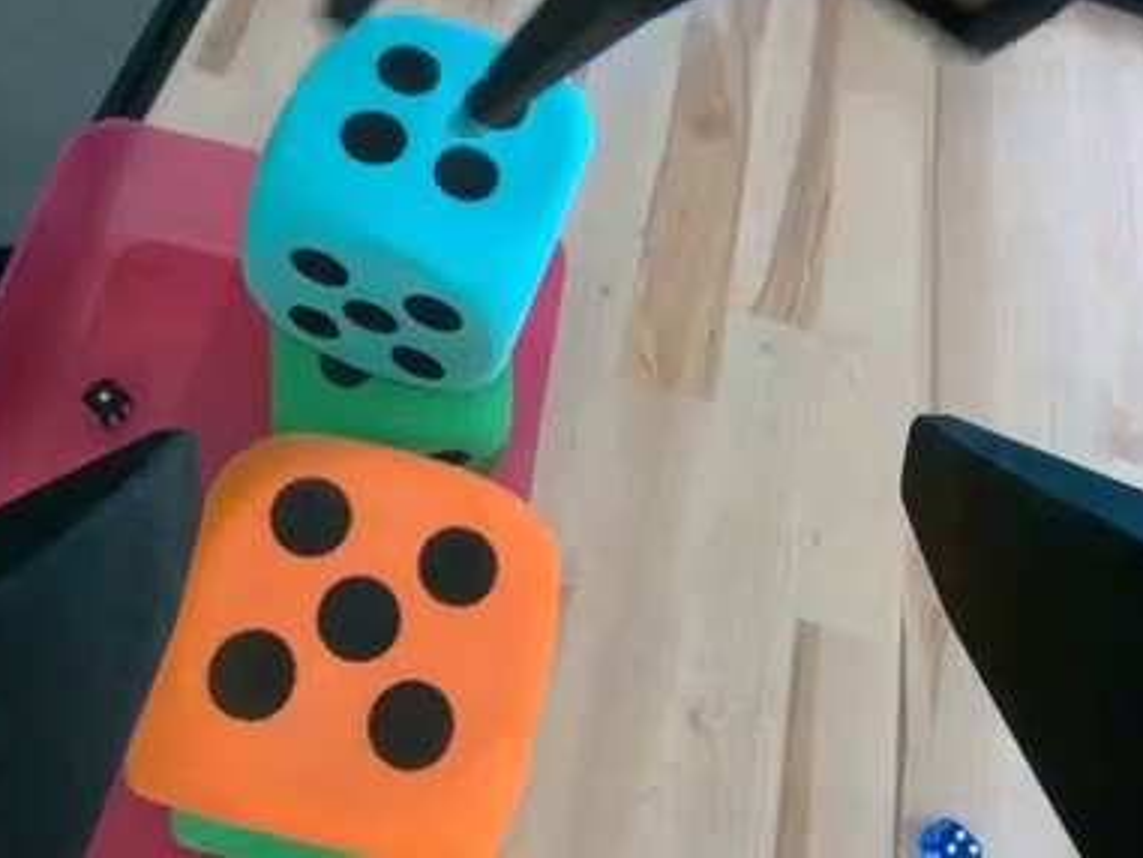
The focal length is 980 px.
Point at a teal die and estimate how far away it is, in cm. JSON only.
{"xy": [412, 199], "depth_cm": 24.5}
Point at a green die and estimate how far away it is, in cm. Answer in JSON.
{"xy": [340, 403], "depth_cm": 30.4}
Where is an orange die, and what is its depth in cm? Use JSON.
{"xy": [352, 679], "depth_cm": 19.2}
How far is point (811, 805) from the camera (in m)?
0.347
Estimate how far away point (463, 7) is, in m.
0.493
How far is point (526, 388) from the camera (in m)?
0.348
